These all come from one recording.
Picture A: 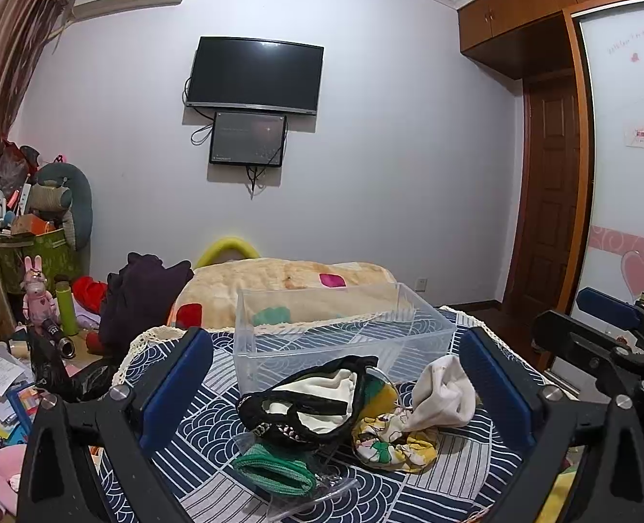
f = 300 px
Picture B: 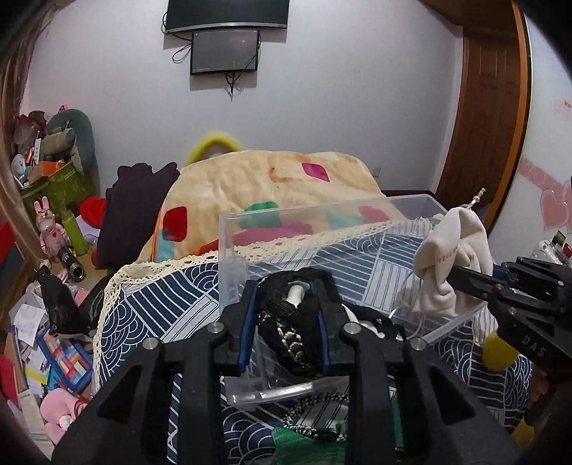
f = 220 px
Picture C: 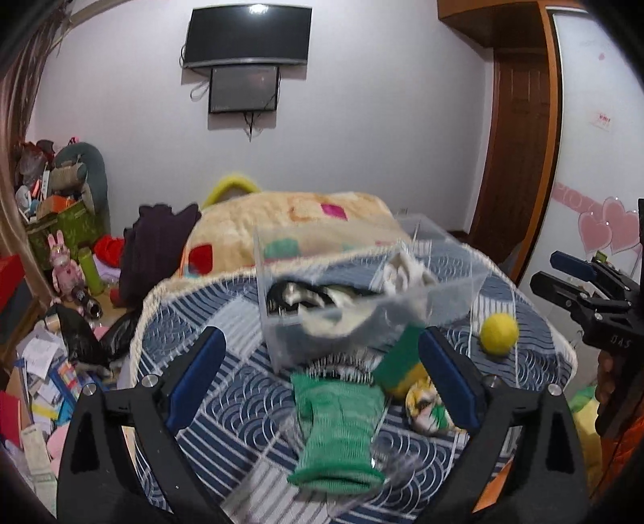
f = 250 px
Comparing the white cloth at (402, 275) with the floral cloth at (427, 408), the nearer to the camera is the floral cloth.
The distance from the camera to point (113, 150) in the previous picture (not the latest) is 42.7 inches.
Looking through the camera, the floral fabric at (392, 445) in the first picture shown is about 9.0 inches away.
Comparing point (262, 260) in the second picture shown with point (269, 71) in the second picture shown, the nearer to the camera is point (262, 260) in the second picture shown.
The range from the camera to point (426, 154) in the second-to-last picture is 69.3 inches.
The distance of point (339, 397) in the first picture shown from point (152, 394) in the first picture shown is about 8.3 inches.
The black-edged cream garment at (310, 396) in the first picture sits 9.2 inches from the camera.
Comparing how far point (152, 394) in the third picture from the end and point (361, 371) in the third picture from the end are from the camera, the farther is point (361, 371) in the third picture from the end.
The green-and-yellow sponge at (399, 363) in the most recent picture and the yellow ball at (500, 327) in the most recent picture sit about 5.2 inches from each other.
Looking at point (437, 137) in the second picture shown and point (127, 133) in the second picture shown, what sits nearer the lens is point (127, 133) in the second picture shown.
